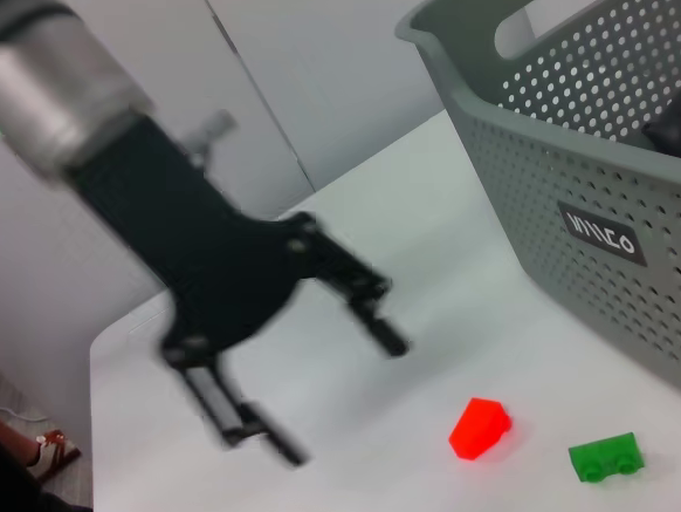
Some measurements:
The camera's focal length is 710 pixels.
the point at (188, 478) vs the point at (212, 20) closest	point at (188, 478)
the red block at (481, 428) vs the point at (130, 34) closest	red block at (481, 428)
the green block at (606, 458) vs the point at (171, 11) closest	green block at (606, 458)
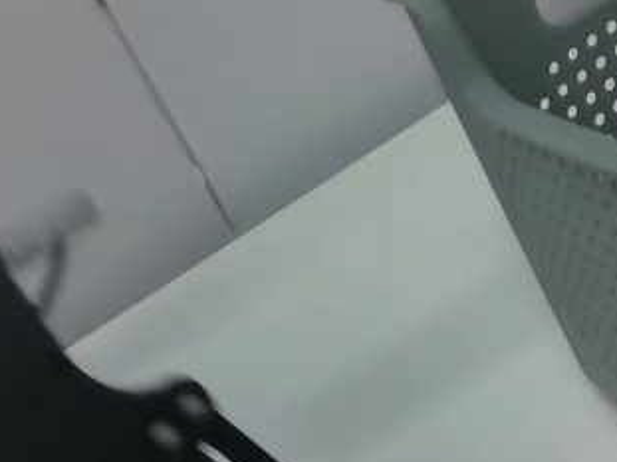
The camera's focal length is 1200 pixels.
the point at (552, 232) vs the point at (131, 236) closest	point at (552, 232)
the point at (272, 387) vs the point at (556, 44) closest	point at (556, 44)
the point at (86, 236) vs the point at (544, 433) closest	point at (544, 433)
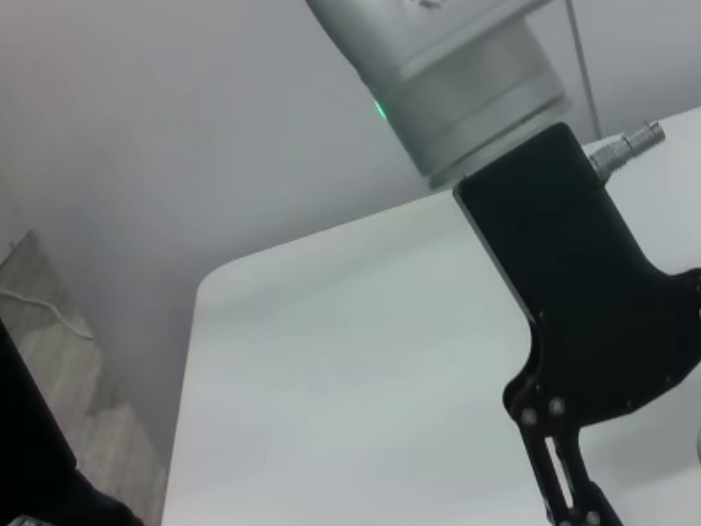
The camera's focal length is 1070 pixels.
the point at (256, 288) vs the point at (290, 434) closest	point at (290, 434)
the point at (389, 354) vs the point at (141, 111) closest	point at (389, 354)
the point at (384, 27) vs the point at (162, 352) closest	point at (384, 27)
